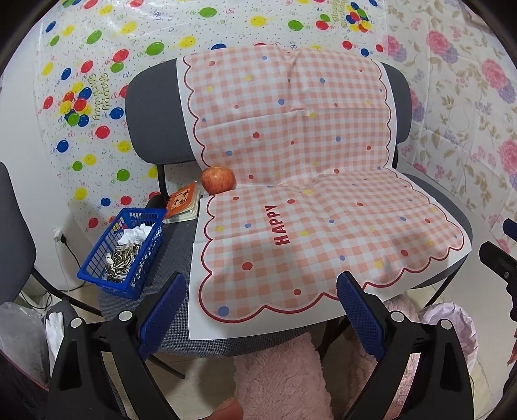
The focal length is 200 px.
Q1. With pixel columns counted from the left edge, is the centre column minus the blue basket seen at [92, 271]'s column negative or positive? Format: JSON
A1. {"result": "positive"}

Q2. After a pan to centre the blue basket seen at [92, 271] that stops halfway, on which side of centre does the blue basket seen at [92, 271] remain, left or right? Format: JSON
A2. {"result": "left"}

